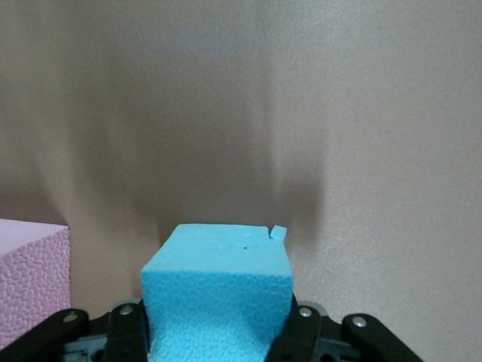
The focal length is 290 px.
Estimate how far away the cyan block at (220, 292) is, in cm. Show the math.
Physical size ~ 5.5 cm
Endpoints: (143, 292), (291, 292)
Size in the image = 291 - 143 = 148 px
Depth = focal length * physical size / size in the image = 290 * 5.5 / 148 = 10.8 cm
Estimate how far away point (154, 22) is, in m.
0.15
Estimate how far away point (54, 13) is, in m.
0.16
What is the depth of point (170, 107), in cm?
16.1
